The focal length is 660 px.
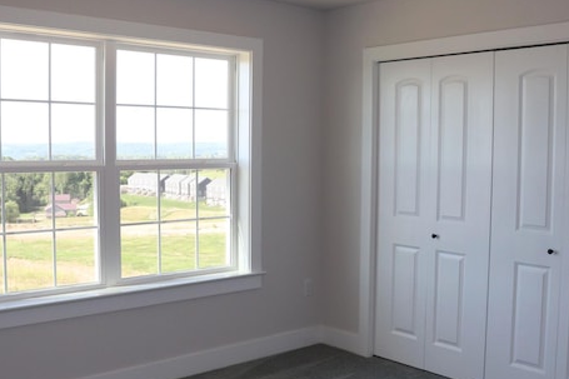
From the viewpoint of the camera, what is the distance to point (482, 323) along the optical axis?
13.7 feet

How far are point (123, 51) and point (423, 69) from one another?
196 cm

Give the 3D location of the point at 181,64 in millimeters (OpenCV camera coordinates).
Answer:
(-682, -832, 4445)

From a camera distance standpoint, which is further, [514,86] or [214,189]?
[214,189]

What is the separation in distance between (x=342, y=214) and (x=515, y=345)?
5.25 ft

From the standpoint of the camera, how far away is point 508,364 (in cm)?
404

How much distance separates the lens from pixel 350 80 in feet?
16.1

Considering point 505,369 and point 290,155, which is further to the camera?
point 290,155

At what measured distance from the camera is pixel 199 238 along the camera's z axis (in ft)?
15.1

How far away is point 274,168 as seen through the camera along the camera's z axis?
15.9 feet

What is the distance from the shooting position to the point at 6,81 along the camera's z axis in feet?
12.3

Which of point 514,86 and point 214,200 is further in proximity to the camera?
point 214,200

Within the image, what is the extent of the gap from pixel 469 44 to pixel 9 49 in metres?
2.73

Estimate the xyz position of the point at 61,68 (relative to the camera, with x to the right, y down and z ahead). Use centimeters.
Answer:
(-131, -71, 394)

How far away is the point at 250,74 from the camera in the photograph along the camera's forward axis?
4.66 m

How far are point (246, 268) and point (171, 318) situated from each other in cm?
69

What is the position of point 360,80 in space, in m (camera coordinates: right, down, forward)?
(0.55, -0.79, 4.83)

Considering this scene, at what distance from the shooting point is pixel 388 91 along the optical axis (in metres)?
4.68

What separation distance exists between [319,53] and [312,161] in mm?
830

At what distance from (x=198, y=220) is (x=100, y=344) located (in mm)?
1054

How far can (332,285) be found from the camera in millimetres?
5109
